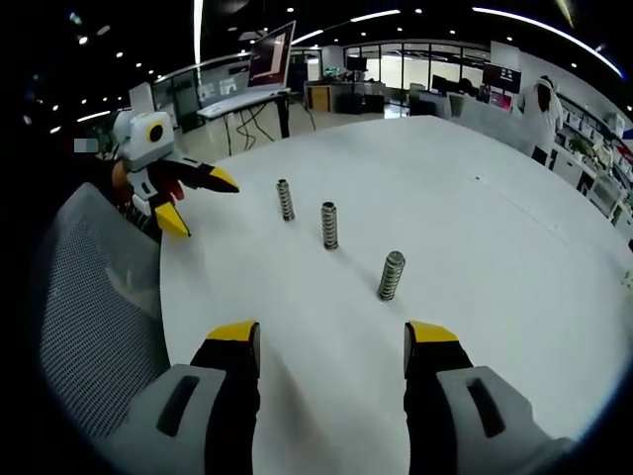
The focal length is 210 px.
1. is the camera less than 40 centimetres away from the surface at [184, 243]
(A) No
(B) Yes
B
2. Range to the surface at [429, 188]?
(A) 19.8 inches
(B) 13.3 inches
B
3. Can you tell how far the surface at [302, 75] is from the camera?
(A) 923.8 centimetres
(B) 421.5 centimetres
B
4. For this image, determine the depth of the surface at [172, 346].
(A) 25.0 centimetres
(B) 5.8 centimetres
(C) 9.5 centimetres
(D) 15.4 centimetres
D
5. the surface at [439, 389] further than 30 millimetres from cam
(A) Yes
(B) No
A
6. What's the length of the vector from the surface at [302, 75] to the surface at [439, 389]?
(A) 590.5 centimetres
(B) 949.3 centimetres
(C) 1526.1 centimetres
A
